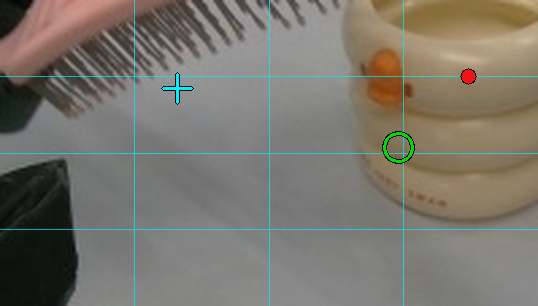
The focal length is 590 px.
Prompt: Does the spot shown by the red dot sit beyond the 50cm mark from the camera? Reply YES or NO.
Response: NO

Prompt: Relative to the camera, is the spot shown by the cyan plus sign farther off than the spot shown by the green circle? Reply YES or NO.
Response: YES

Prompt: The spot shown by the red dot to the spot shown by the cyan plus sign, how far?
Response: 23cm

